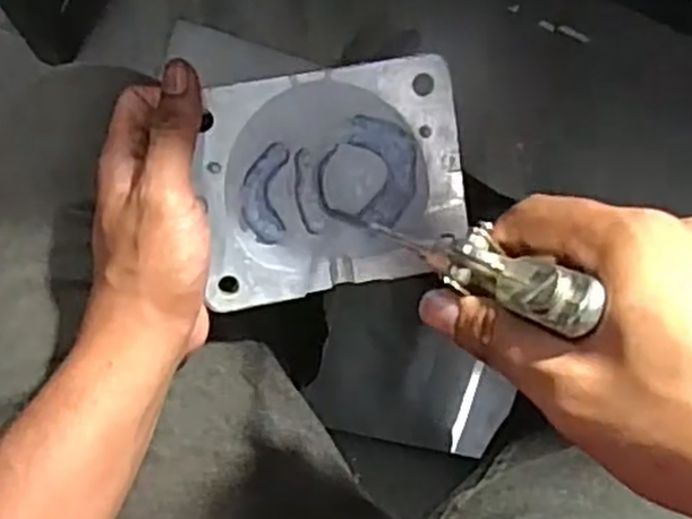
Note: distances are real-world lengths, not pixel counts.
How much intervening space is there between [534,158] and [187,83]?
2.347 feet

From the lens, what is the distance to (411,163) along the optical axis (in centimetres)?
41.3

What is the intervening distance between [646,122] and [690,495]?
3.019 ft

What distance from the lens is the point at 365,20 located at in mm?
1004

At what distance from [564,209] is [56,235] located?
26.8 cm

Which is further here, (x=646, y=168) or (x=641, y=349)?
(x=646, y=168)

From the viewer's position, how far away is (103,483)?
0.352 meters

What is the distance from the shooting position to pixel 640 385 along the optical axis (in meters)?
0.218

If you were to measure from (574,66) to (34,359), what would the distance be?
2.702 feet

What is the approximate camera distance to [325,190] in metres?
0.411

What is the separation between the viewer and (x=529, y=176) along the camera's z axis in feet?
3.323

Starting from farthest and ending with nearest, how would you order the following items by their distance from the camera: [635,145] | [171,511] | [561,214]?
[635,145] > [171,511] > [561,214]

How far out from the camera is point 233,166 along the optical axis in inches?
15.63

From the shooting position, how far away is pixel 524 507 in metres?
0.465

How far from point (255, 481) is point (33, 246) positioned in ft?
0.531

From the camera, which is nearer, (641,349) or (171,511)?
(641,349)

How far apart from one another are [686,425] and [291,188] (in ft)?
0.791

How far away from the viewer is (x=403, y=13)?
1.008 m

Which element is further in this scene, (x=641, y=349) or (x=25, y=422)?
(x=25, y=422)

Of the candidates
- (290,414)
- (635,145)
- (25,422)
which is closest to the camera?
(25,422)

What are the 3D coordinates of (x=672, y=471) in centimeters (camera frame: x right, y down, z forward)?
(8.6, 5.6, 21.6)

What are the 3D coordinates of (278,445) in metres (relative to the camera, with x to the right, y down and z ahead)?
(-0.035, 0.095, 0.419)

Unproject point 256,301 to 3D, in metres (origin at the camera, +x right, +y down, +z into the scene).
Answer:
(-0.045, 0.021, 0.412)
